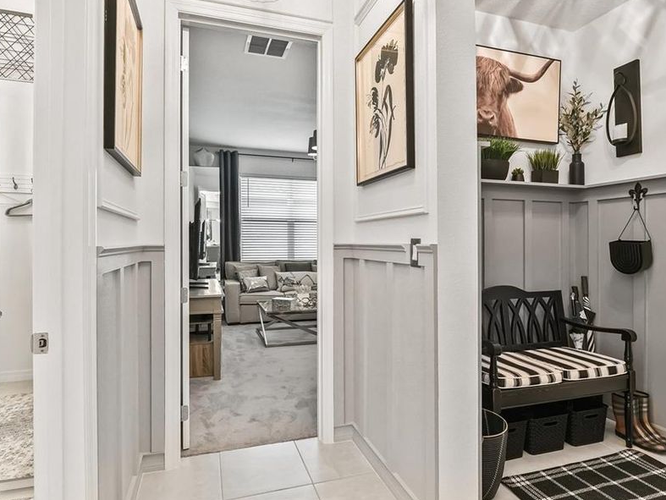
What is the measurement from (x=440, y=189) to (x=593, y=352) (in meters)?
1.87

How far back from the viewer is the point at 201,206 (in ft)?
17.3

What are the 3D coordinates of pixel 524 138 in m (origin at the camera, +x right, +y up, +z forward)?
(1.28, 0.75, 2.71)

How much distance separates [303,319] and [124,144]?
3.20m

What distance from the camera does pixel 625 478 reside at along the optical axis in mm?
2018

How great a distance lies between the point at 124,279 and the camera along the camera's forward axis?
1528 mm

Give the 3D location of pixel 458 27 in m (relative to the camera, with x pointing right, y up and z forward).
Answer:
(0.49, 0.87, 1.56)

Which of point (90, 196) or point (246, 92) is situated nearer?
point (90, 196)

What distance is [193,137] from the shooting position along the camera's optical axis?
610cm

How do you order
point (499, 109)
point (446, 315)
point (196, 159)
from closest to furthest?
1. point (446, 315)
2. point (499, 109)
3. point (196, 159)

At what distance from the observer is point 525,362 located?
2.29 m

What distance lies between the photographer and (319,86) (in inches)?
91.8

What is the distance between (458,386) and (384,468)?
69cm

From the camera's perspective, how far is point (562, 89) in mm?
2843

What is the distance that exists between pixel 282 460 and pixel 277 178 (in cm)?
545

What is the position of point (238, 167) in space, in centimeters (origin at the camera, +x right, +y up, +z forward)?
(-162, 141, 667)

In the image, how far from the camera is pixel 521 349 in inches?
101

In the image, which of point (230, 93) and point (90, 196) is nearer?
point (90, 196)

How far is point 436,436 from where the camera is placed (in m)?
1.51

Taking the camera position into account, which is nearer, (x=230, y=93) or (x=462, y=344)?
(x=462, y=344)

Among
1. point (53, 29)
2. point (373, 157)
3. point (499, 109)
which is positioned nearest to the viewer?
point (53, 29)

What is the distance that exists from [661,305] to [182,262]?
2.78 m

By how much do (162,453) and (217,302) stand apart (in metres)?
1.51
